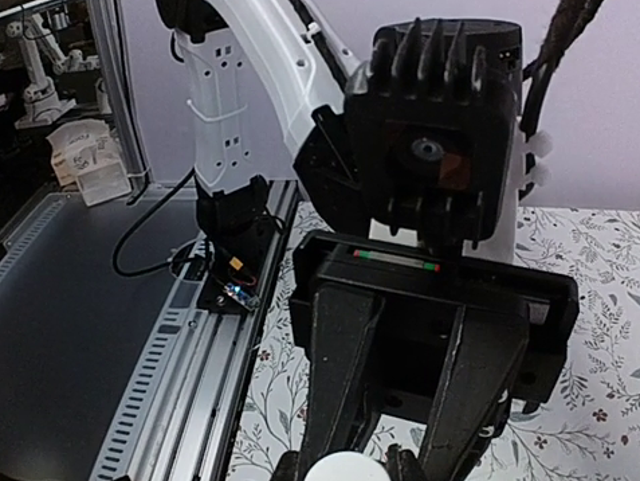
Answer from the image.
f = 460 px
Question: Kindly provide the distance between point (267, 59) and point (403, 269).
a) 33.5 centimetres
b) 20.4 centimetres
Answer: b

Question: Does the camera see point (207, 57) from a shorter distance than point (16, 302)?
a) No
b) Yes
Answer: b

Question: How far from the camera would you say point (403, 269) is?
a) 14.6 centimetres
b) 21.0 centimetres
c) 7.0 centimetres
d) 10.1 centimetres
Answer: a

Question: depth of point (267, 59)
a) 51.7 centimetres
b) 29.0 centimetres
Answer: b

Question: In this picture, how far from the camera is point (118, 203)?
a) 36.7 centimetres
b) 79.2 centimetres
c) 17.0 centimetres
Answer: b

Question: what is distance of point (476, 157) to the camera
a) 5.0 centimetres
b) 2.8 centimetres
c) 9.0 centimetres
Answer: c

